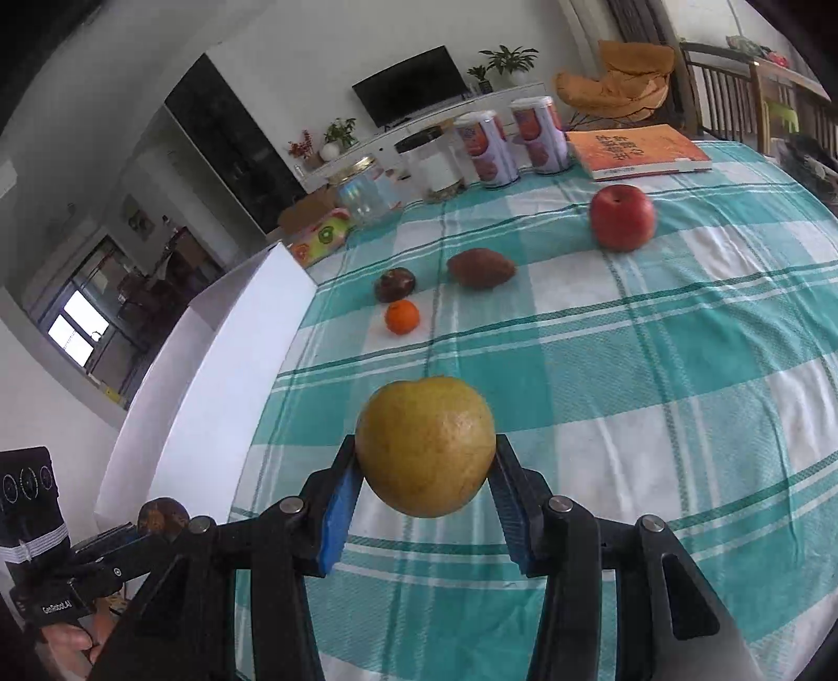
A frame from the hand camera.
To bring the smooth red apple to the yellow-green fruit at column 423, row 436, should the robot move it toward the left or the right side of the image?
left
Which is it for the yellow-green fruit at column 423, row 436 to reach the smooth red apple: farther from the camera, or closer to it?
farther
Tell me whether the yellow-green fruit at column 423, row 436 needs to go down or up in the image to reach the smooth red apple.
up
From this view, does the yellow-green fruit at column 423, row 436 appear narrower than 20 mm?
no
